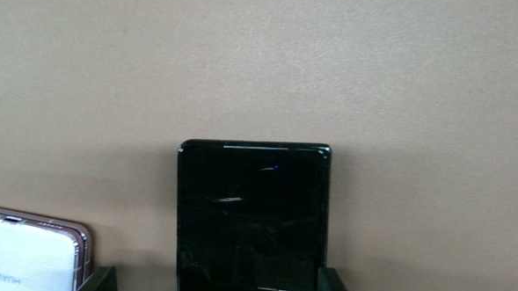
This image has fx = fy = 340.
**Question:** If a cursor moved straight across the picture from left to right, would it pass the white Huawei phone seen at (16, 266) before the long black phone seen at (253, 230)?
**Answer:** Yes.

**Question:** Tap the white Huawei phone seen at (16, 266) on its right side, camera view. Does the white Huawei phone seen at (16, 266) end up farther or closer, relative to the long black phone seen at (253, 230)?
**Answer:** Farther.

